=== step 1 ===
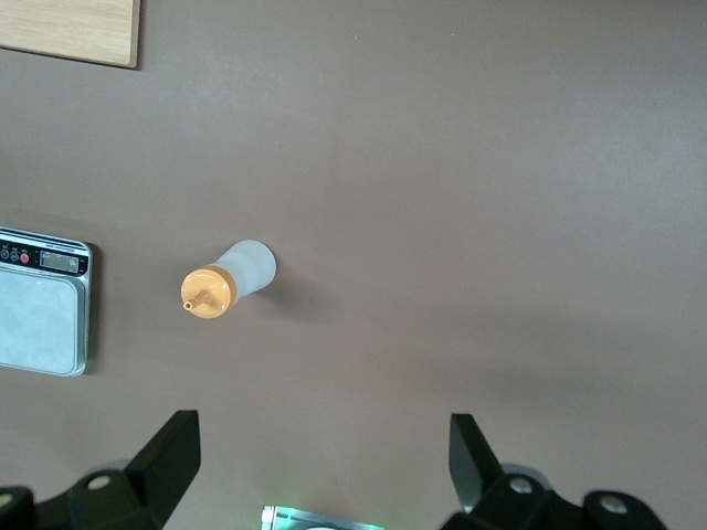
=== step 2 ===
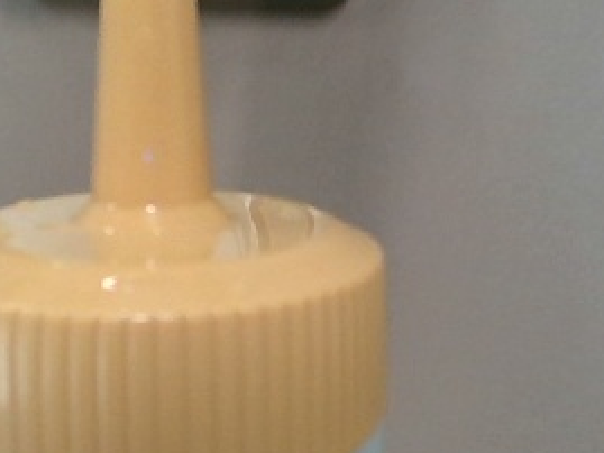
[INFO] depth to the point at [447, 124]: 39 cm.
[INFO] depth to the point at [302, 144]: 40 cm.
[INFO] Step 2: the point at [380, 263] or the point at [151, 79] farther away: The point at [380, 263].
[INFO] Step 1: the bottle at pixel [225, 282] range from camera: 44 cm.
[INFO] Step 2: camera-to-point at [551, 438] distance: 36 cm.
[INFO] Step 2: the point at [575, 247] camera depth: 37 cm.
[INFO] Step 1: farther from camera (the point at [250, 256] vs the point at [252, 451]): The point at [252, 451].
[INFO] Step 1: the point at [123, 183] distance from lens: 58 cm.
